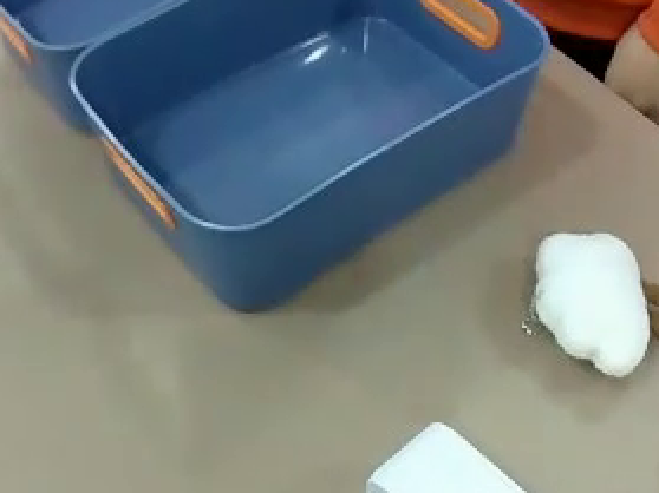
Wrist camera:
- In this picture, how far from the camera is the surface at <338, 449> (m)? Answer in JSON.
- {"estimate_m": 0.480}
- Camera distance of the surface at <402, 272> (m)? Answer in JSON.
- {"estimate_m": 0.551}
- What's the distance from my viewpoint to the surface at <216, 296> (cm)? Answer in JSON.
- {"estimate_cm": 53.4}
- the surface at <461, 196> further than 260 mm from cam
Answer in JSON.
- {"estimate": true}
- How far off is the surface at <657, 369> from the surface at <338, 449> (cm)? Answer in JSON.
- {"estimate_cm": 20.7}
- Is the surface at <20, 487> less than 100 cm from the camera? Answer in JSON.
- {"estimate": true}
